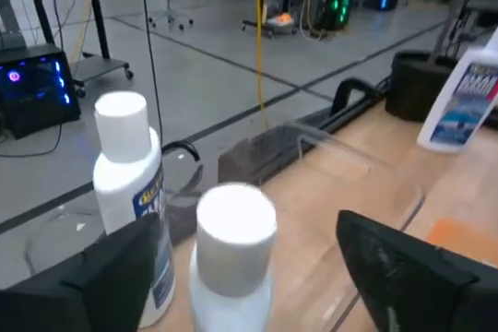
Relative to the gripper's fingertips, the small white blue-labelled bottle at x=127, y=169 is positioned 6 cm to the left, 0 cm up and 5 cm forward.
